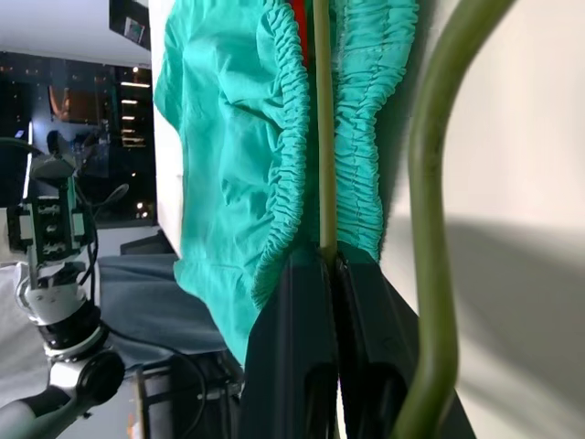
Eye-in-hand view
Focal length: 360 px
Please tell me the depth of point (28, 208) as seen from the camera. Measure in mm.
Point (28, 208) lies at roughly 316 mm from the camera.
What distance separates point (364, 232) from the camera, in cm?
The camera sees point (364, 232) at a depth of 11.2 cm.
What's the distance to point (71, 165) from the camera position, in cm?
The camera is separated from point (71, 165) by 33.1 cm.
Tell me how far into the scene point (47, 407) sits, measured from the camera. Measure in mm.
Along the camera's viewing axis, point (47, 407) is 383 mm out.
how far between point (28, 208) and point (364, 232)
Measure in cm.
Measured point to point, point (28, 208) and point (364, 232) are 32.6 cm apart.
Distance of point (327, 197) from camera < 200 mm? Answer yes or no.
Yes
